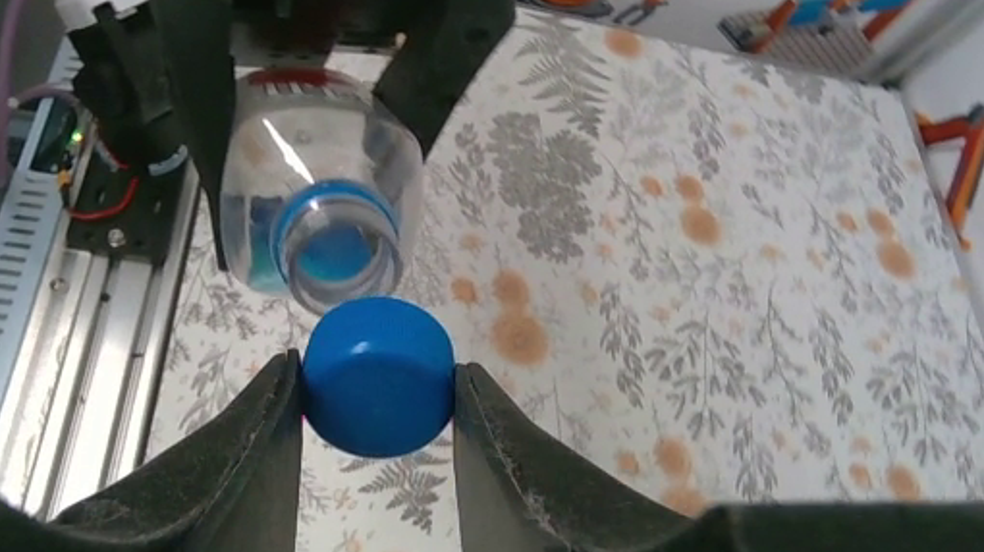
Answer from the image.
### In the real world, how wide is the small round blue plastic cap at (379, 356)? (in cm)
2.7 cm

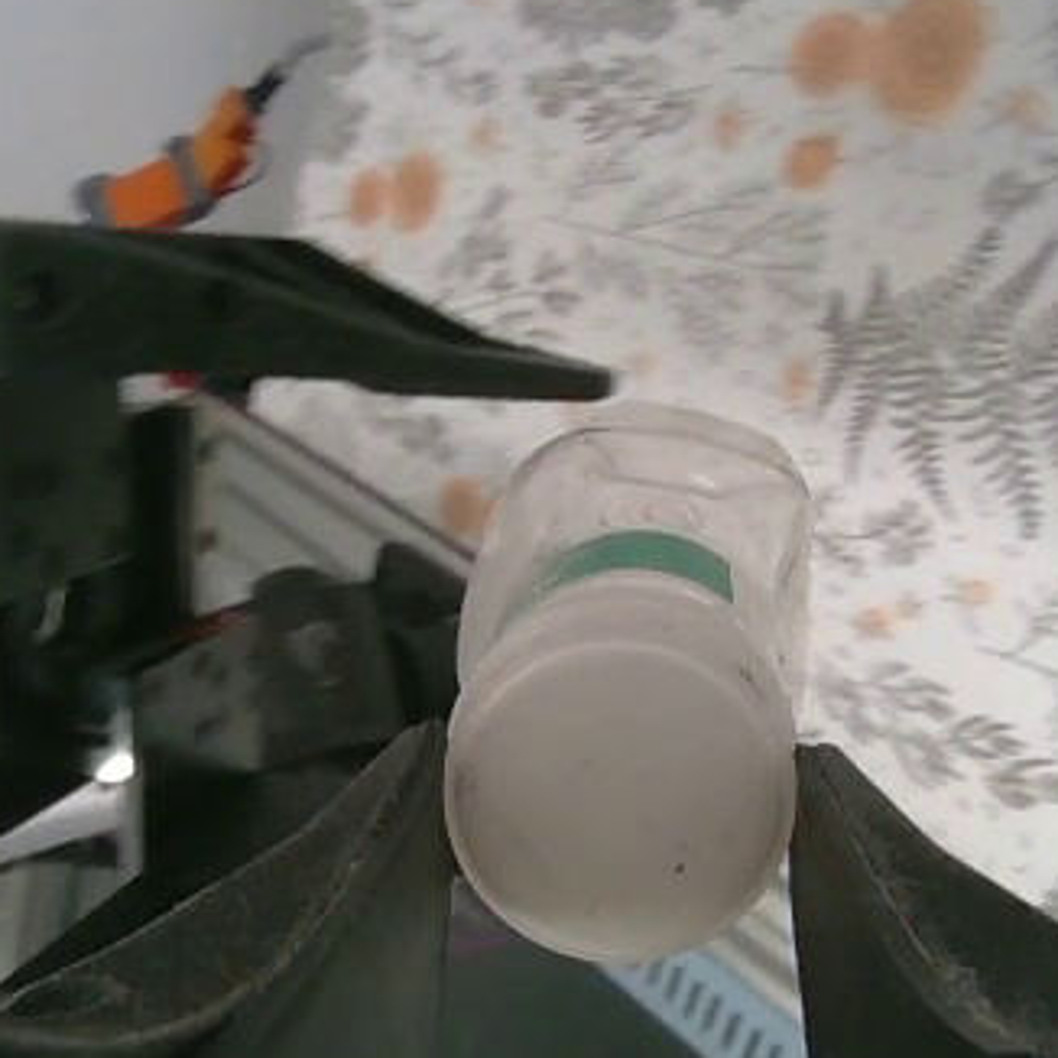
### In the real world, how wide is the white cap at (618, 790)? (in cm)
3.7 cm

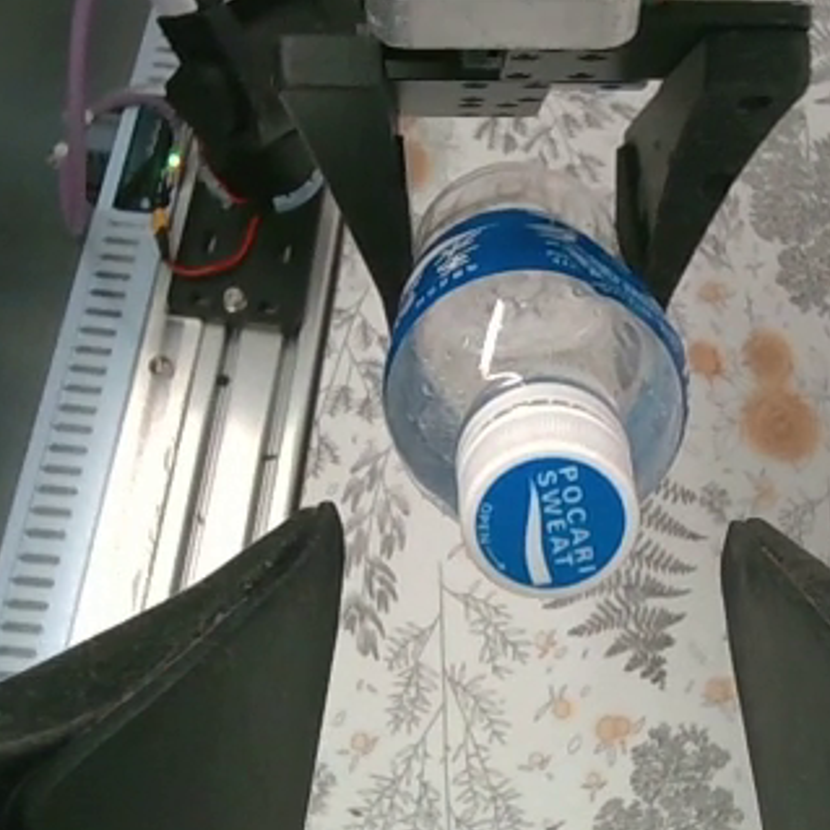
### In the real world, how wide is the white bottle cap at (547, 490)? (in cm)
2.8 cm

